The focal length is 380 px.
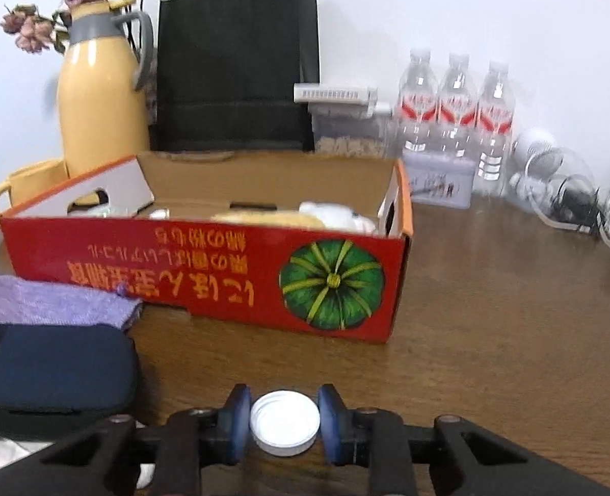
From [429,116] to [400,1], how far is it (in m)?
0.211

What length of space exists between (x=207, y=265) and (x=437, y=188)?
0.376 m

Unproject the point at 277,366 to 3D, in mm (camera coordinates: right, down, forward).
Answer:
(-15, 65, 203)

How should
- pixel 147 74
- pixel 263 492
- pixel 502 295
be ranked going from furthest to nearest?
pixel 147 74, pixel 502 295, pixel 263 492

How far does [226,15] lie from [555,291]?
22.15 inches

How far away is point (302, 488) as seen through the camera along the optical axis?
132 mm

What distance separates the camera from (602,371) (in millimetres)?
193

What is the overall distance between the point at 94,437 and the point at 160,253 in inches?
6.48

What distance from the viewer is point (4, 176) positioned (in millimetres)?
891

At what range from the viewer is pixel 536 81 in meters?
0.504

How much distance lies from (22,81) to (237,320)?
1.022 m

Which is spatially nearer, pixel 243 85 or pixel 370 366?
pixel 370 366

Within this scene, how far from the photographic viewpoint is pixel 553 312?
0.261 m

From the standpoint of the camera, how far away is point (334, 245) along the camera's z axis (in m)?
0.199

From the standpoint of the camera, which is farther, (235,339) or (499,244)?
(499,244)

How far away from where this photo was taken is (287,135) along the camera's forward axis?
0.540 meters

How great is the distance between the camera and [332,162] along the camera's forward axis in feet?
1.332

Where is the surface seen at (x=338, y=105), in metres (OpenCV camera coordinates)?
(0.045, -0.191, 0.481)

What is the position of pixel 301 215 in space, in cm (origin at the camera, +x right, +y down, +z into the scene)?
(-0.2, -2.2, 25.4)

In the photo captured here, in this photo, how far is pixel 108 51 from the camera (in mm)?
436

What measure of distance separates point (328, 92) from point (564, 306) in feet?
1.205

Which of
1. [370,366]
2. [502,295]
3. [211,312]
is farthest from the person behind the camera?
[502,295]

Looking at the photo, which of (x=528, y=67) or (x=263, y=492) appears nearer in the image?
(x=263, y=492)
